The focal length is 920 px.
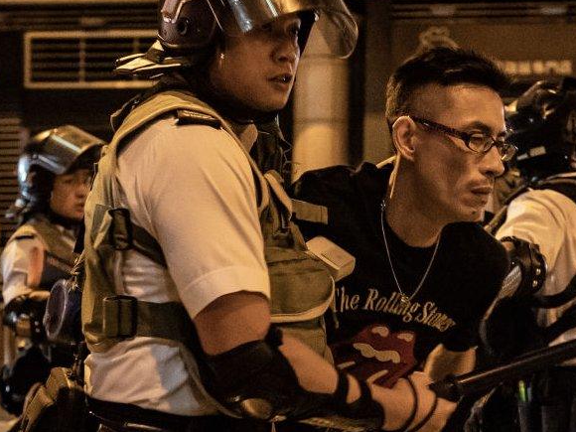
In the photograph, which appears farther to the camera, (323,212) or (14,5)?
(14,5)

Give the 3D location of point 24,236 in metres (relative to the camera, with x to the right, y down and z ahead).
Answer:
(-1.28, 0.10, 4.54)

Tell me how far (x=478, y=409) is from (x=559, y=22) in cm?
837

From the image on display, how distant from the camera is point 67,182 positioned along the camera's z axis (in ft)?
15.7

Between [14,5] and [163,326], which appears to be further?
[14,5]

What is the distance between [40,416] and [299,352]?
72 cm

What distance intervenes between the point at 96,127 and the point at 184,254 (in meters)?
10.9

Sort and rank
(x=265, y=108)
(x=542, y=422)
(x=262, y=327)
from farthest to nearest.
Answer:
(x=542, y=422), (x=265, y=108), (x=262, y=327)

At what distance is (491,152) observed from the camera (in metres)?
2.45

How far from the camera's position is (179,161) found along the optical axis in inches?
66.6

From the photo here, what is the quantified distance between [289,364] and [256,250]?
0.74 feet

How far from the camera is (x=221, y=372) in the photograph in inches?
66.6

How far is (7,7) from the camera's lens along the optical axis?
482 inches

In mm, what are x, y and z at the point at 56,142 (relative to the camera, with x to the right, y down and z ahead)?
(-1198, -381, 4795)

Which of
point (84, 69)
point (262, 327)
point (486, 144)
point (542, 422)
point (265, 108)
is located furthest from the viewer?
point (84, 69)

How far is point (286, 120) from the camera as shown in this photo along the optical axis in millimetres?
11651

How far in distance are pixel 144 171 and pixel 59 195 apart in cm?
316

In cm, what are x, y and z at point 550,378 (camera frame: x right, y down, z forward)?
(102, 63, 351)

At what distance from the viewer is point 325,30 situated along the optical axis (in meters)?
2.34

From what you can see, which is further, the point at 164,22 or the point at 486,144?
the point at 486,144

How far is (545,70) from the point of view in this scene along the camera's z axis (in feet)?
35.9

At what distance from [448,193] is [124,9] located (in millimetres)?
10252

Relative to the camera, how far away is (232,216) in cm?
168
